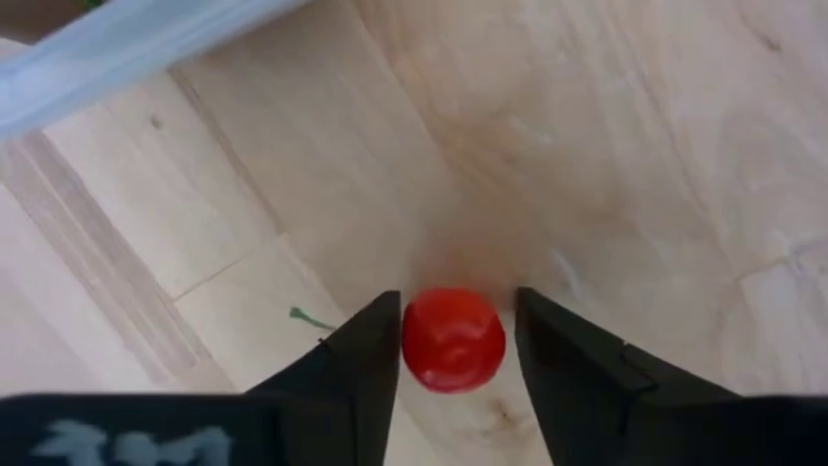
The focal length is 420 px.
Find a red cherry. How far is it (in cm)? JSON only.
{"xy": [453, 328], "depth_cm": 9.1}
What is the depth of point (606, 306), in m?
0.105
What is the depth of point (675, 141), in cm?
9.1
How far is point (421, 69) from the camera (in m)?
0.097
